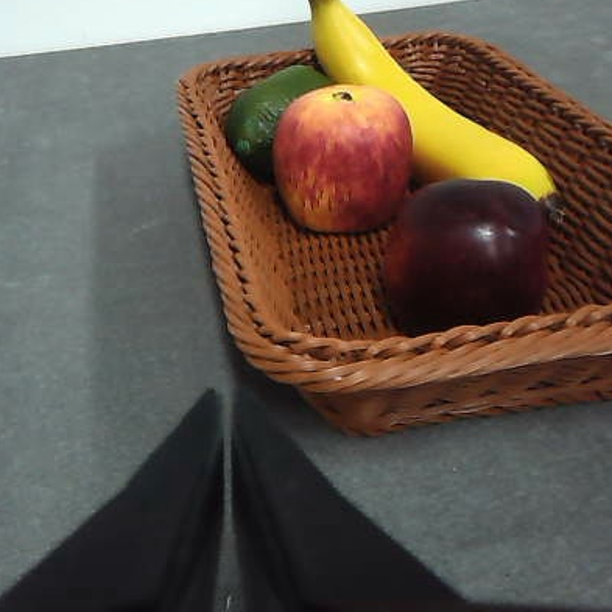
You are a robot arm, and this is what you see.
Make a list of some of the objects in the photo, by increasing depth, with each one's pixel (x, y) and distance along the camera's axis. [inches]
dark red apple: [458, 251]; 10.3 in
dark red apple: [341, 154]; 12.8 in
green avocado: [251, 122]; 15.4 in

